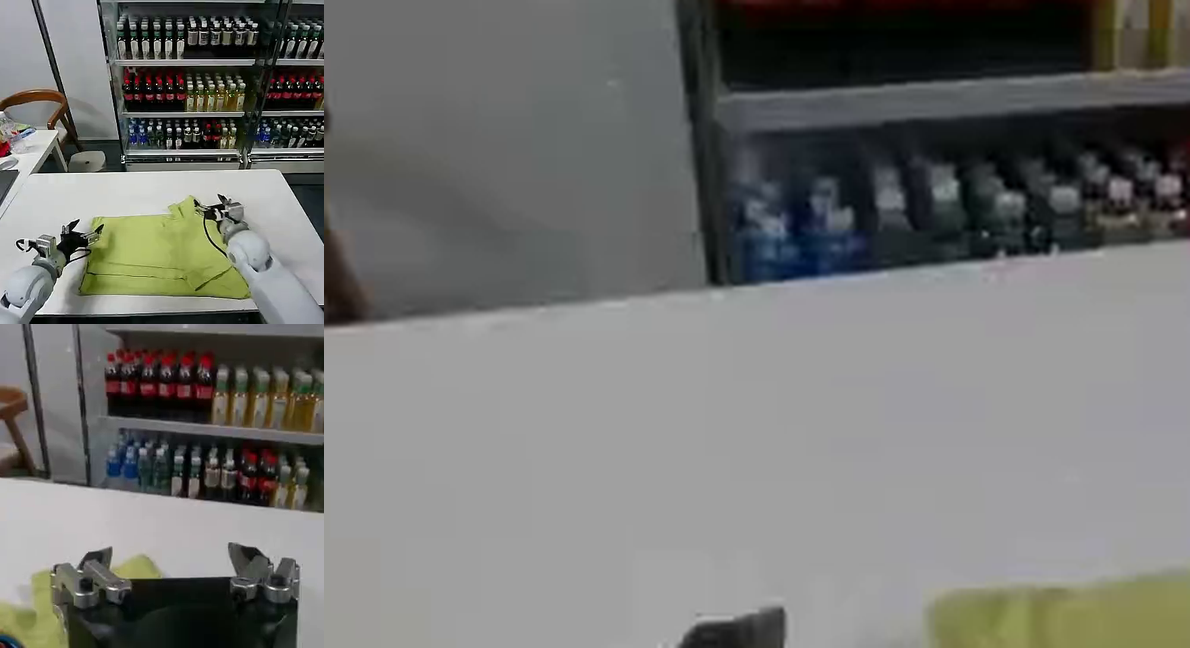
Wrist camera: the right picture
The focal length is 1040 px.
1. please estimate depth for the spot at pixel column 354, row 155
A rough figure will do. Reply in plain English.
Roughly 179 centimetres from the viewpoint.
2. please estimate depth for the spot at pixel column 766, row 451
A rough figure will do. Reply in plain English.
Roughly 37 centimetres from the viewpoint.
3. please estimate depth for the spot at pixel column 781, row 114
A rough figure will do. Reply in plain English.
Roughly 122 centimetres from the viewpoint.
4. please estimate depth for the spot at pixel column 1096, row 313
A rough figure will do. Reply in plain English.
Roughly 45 centimetres from the viewpoint.
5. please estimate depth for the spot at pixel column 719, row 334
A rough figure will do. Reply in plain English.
Roughly 46 centimetres from the viewpoint.
